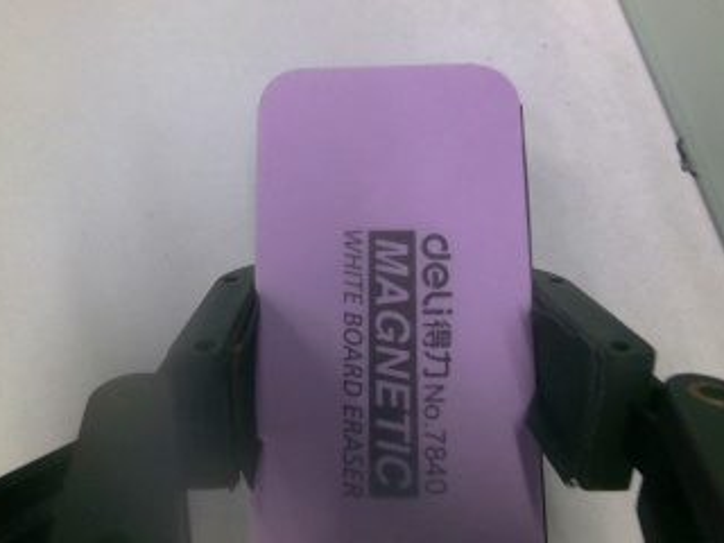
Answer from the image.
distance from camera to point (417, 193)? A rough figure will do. The camera is 0.09 meters from point (417, 193).
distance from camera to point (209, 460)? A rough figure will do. The camera is 0.07 meters from point (209, 460).
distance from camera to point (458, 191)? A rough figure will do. The camera is 0.09 meters from point (458, 191).
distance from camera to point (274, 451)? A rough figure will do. The camera is 0.09 meters from point (274, 451).
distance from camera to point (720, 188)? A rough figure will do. The camera is 0.12 meters from point (720, 188).
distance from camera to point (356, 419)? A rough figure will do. The camera is 0.09 meters from point (356, 419).
